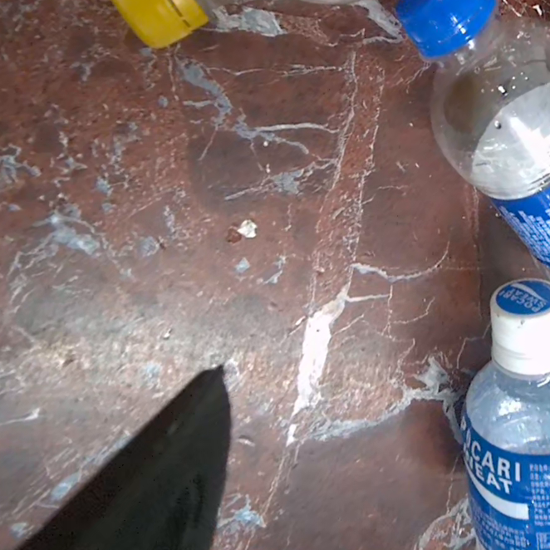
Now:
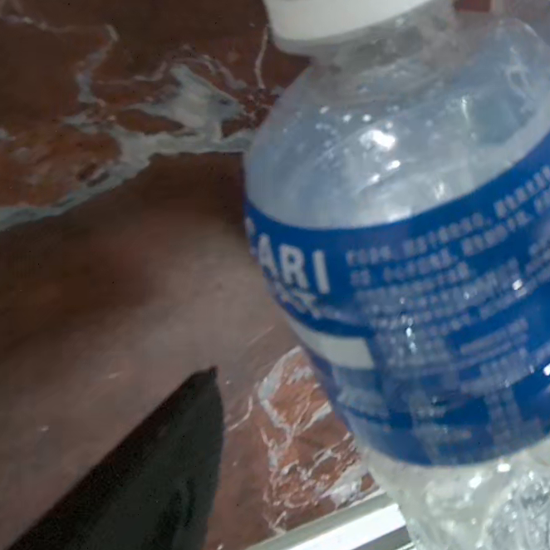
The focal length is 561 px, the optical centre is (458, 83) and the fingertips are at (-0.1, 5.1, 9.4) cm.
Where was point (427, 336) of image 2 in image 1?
out of view
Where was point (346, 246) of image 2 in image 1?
[528, 462]
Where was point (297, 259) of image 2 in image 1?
[506, 465]
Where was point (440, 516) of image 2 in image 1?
out of view
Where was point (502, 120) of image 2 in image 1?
out of view
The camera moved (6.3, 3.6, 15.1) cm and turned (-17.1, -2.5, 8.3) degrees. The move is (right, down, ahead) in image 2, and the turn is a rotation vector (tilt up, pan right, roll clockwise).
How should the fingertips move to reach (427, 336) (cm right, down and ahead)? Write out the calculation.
Match in image 1: out of view, so can't triangulate
Estimated depth ≈ 7.8 cm
Right of the camera ≈ -0.4 cm
Down from the camera ≈ 3.3 cm
Offset = (right, down, depth) - fingertips = (-0.4, 3.3, 7.8) - (-0.1, 5.1, 9.4) = (-0.3, -1.8, -1.6) cm
Would the fingertips close on that exact spot? no
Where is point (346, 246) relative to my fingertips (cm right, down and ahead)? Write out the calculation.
Match in image 1: (528, 462)
Lens distortion: small
Corrected for the turn = (528, 462) rotated by (17.1, 2.5, -8.3) degrees = (578, 243)
Shift in x = 578 - 346 = 232 px
Pixels from centre = 578 - 458 = 120 px
Depth = (focal length × move right - pixels from centre × move ahead) / shift = (561 × 6.3 - 120 × 15.1) / 232 = (3534.3 - 1812) / 232 = 1722.3 / 232 = 7.4 cm
Right of the camera ≈ -1.5 cm
Down from the camera ≈ 2.0 cm
Offset = (right, down, depth) - fingertips = (-1.5, 2.0, 7.4) - (-0.1, 5.1, 9.4) = (-1.4, -3.1, -2.0) cm
Would the fingertips close on that exact spot? no
